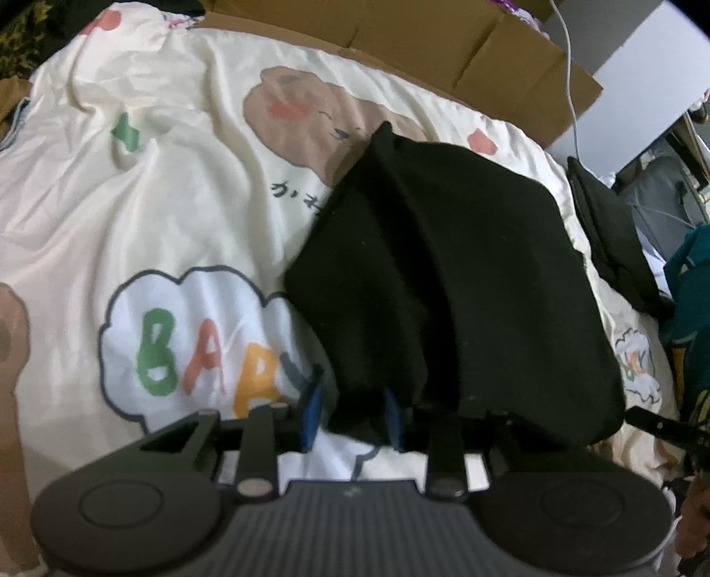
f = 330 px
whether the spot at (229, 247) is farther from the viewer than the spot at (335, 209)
No.
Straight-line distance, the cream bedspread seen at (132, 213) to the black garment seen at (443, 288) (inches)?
8.4
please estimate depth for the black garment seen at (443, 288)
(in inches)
8.1
